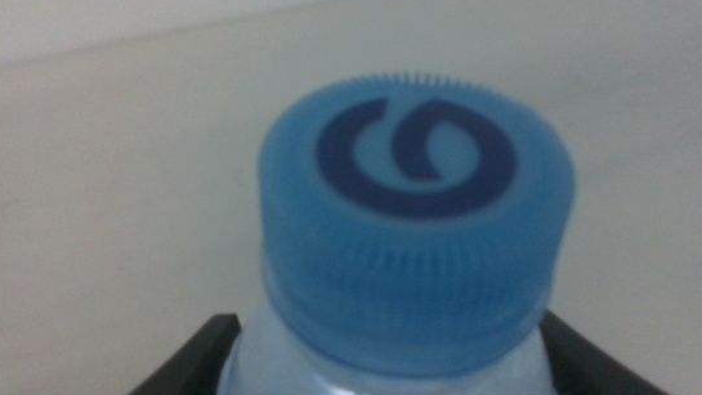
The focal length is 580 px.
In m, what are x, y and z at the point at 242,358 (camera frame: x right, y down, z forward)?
(-0.052, 0.077, 0.281)

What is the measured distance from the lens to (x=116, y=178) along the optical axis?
32.9 centimetres

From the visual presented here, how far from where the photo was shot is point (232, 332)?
10.5 cm

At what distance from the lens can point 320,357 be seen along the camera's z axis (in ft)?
0.948

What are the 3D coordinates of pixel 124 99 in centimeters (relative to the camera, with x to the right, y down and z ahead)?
(-14.6, -6.3, 38.0)

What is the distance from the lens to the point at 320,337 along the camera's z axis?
30.2cm

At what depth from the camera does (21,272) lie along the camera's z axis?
0.934 ft

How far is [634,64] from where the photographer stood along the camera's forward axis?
41.3cm

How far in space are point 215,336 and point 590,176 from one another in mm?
291

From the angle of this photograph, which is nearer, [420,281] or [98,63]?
[420,281]

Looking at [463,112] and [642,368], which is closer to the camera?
[642,368]

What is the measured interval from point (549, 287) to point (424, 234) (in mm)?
82

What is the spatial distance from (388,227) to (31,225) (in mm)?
194

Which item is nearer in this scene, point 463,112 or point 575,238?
point 575,238

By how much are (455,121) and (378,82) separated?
0.207ft

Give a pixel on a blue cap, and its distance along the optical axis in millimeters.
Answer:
(416, 212), 362 millimeters

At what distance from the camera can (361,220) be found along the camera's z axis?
365mm

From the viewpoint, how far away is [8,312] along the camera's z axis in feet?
0.888
